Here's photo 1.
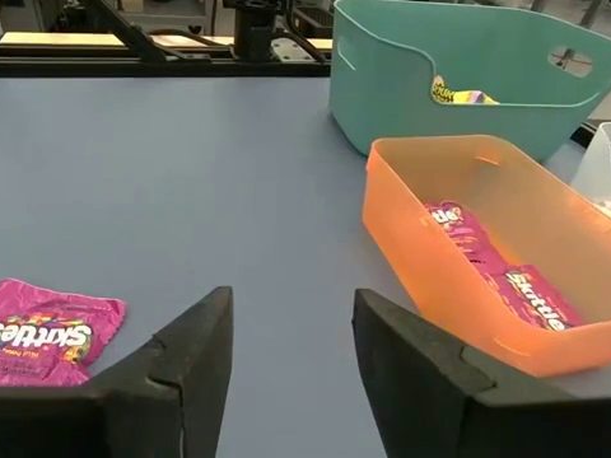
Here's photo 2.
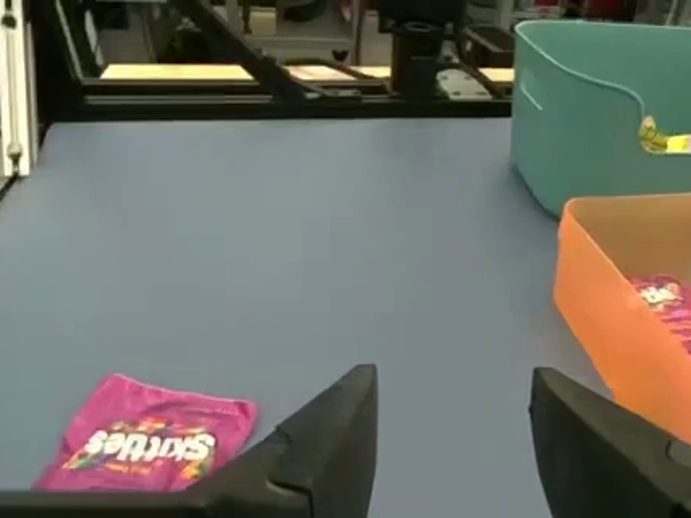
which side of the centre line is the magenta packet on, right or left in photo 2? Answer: left
